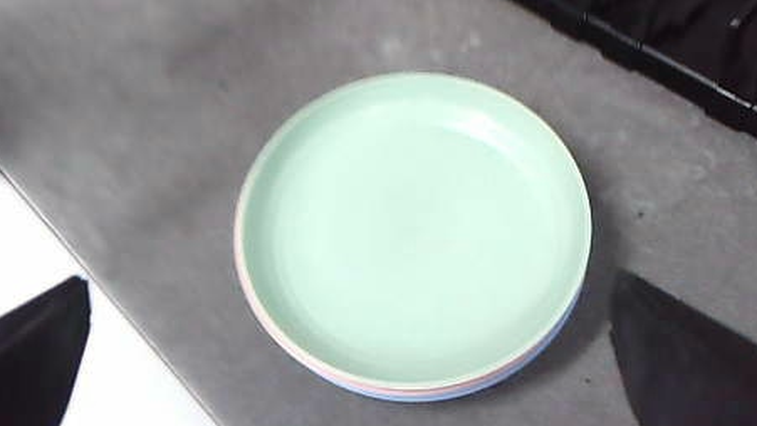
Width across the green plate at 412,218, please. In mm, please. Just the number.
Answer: 201
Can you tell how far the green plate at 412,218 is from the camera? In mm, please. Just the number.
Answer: 459
